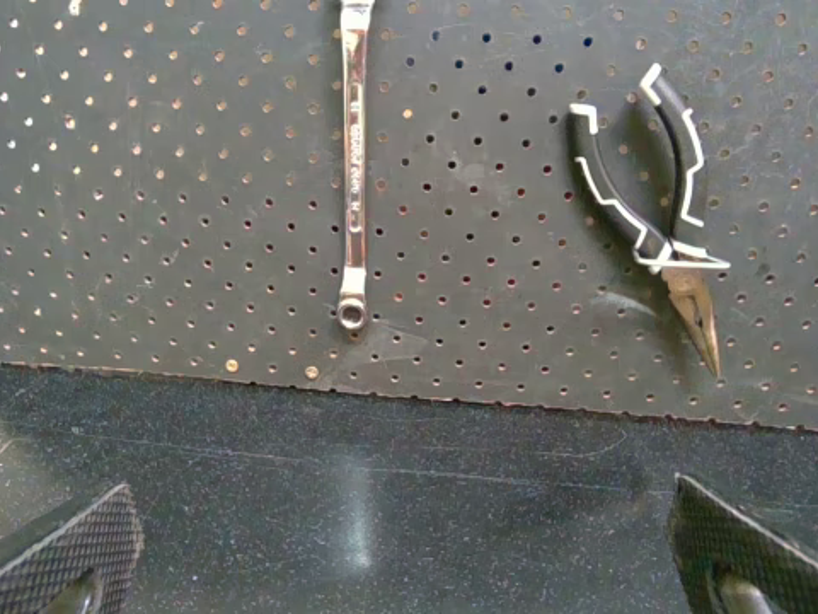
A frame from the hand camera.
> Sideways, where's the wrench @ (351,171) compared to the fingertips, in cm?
Estimate: 3.6 cm to the left.
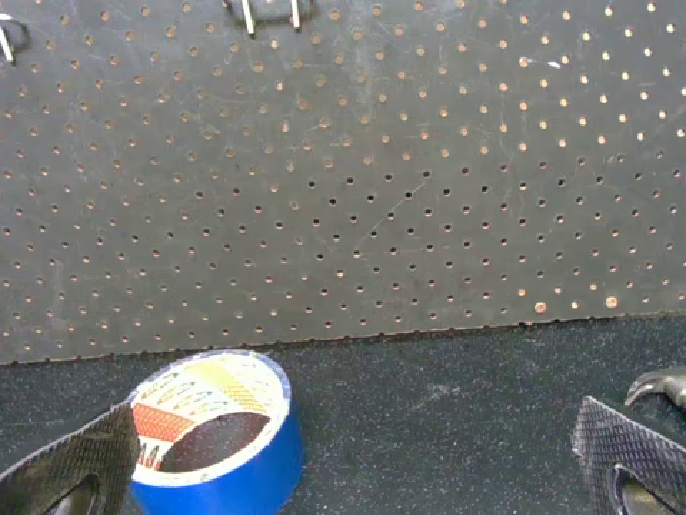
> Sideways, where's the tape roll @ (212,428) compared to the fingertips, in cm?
Estimate: 9.2 cm to the left.
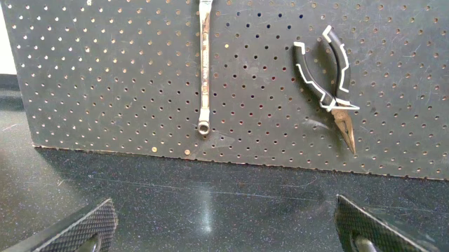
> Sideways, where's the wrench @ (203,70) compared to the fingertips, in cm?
Estimate: 3.6 cm to the left.
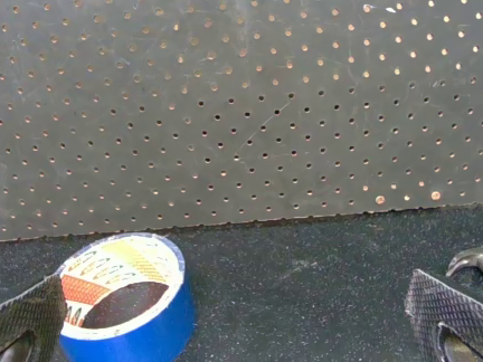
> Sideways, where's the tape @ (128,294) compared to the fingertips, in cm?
Estimate: 8.8 cm to the left.
